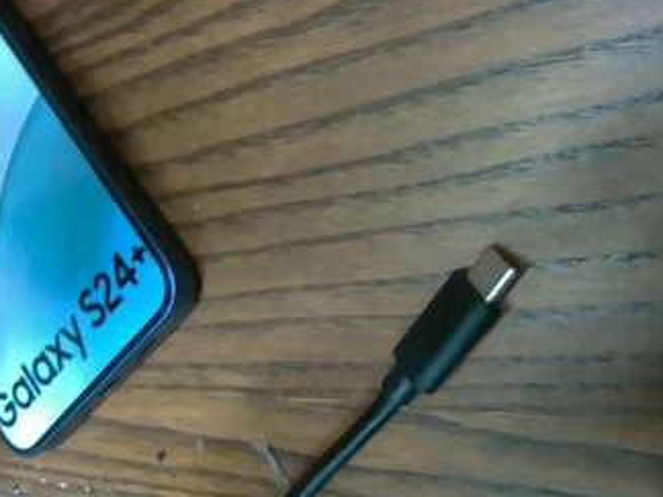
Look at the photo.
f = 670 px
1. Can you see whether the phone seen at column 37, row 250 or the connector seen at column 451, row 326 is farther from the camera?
Of the phone seen at column 37, row 250 and the connector seen at column 451, row 326, the more distant from the viewpoint is the phone.
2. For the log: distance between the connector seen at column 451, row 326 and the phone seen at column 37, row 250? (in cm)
The phone seen at column 37, row 250 lies at a distance from the connector seen at column 451, row 326 of about 9.8 centimeters.
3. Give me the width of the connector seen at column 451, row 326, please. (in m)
Edge to edge, the connector seen at column 451, row 326 spans 0.011 meters.
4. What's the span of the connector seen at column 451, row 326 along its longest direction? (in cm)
A ruler laid along the connector seen at column 451, row 326 would read about 2.8 centimeters.
